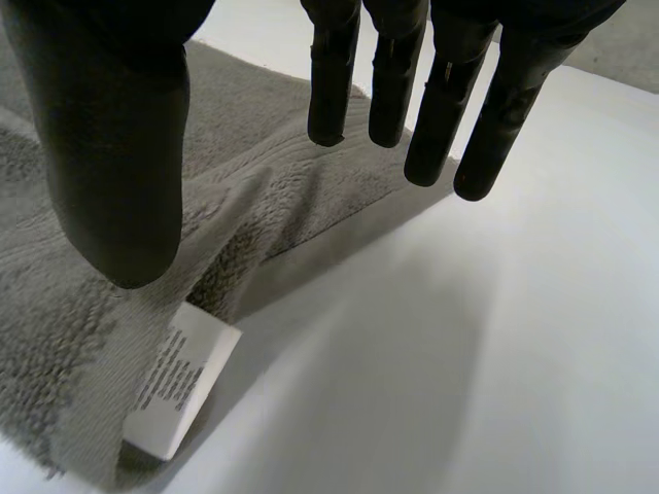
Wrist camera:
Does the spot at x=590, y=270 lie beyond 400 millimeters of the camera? no
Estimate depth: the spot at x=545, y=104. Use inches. 18 inches
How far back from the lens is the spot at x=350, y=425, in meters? 0.17 meters
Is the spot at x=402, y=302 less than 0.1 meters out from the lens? no
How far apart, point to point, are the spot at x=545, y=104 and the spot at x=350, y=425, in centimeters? 44 centimeters
